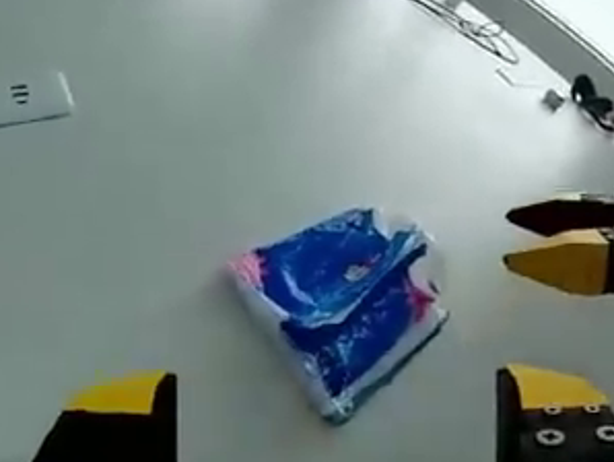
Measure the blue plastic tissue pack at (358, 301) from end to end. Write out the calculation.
Physical span ≈ 10.9 cm
Opposite edges: (308, 226), (401, 365)
Span in pixels = √((401 - 308)² + (365 - 226)²) = 167 px
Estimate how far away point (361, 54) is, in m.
0.603
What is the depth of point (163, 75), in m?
0.360
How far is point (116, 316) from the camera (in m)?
0.195
